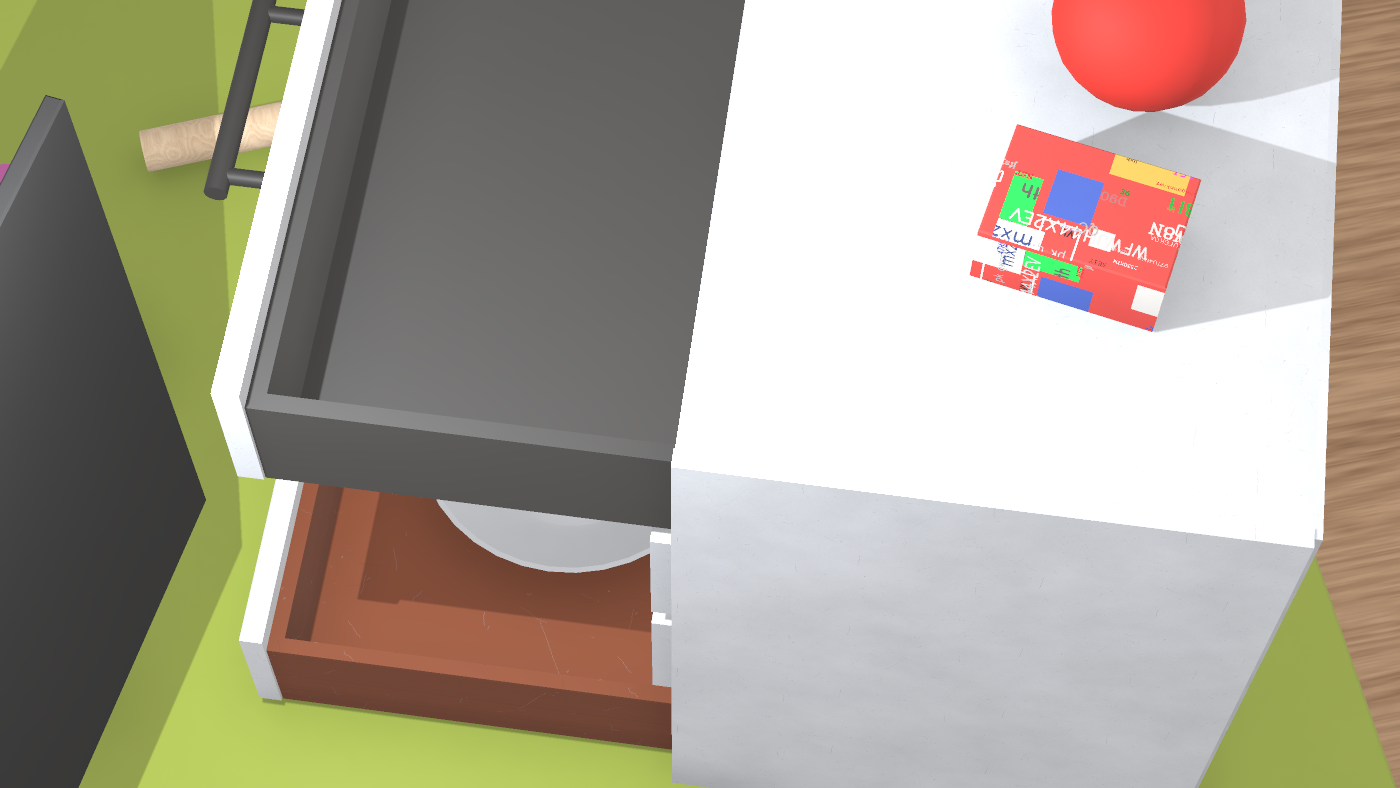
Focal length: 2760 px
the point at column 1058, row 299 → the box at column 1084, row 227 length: 38 millimetres.
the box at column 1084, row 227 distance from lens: 1139 millimetres.
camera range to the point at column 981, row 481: 1127 millimetres.
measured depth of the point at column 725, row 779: 1453 millimetres.
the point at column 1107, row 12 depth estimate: 1154 millimetres.
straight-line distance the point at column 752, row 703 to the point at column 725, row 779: 116 millimetres.
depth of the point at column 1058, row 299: 1162 millimetres.
